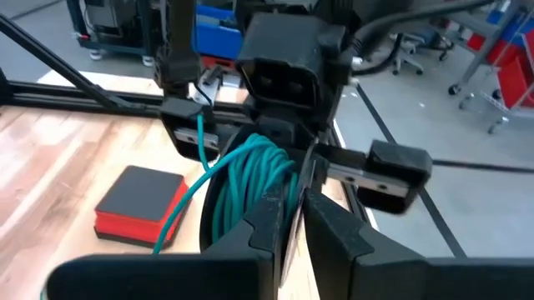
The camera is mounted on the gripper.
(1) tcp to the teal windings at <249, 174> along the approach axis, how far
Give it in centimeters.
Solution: Around 2.1 cm forward.
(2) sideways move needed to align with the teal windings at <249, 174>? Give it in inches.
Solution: 0.8 in left to line up with the teal windings at <249, 174>.
